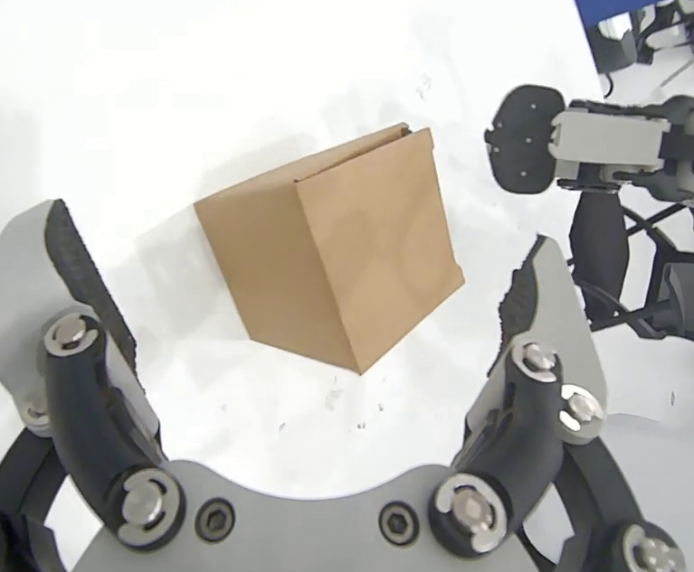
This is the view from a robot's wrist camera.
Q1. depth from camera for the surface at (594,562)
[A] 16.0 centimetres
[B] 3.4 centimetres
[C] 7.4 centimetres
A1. [C]

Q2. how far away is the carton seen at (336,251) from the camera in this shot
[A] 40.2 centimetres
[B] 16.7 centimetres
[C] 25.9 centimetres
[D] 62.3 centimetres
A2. [B]

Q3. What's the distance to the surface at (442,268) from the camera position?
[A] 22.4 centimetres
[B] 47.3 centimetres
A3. [A]

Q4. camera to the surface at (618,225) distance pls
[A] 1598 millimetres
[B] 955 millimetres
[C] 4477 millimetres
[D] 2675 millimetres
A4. [A]

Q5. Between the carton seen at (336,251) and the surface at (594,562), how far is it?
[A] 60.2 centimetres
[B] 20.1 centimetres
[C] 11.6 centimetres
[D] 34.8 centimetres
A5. [C]

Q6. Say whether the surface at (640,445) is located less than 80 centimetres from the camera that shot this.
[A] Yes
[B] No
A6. [A]

